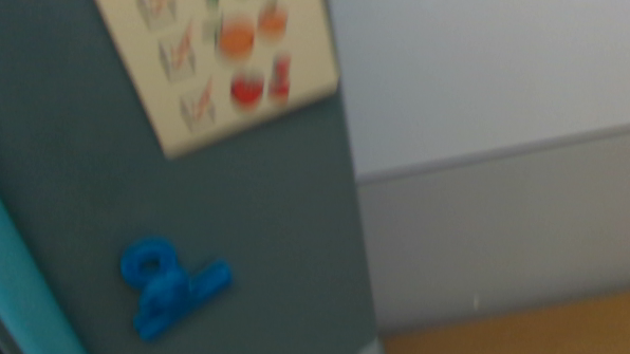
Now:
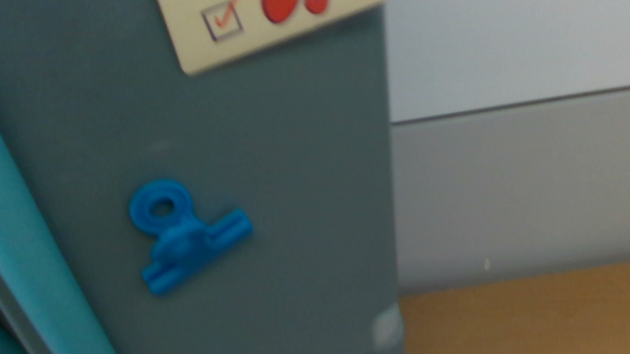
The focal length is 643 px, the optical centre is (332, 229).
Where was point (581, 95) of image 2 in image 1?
[537, 152]
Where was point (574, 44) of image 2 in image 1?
[524, 108]
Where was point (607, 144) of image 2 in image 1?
[566, 194]
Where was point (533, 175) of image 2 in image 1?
[501, 226]
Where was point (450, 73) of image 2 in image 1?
[415, 138]
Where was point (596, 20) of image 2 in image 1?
[542, 86]
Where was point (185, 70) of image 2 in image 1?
[166, 153]
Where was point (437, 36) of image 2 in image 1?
[399, 107]
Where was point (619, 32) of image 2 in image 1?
[565, 94]
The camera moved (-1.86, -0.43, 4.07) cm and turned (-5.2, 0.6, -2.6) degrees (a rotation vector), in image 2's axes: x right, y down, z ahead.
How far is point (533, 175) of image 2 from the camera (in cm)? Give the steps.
Same point in image 1: (501, 226)
Lens distortion: small
Corrected for the turn = (501, 226) rotated by (5.2, -0.6, 2.6) degrees = (496, 175)
Disparity in x = 496 - 533 = -37 px
Pixels from centre = 496 - 332 = 164 px
Depth = (focal length · move right - pixels from centre · move ahead) / disparity = (643 · (-1.86) - 164 · 4.07) / (-37) = (-1195.98 - 667.48) / (-37) = -1863.46 / (-37) = 50.4 cm
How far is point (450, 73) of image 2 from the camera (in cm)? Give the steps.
Same point in image 1: (415, 138)
Lens distortion: small
Corrected for the turn = (415, 138) rotated by (5.2, -0.6, 2.6) degrees = (415, 82)
Disparity in x = 415 - 450 = -35 px
Pixels from centre = 415 - 332 = 83 px
Depth = (focal length · move right - pixels from centre · move ahead) / disparity = (643 · (-1.86) - 83 · 4.07) / (-35) = (-1195.98 - 337.81) / (-35) = -1533.79 / (-35) = 43.8 cm
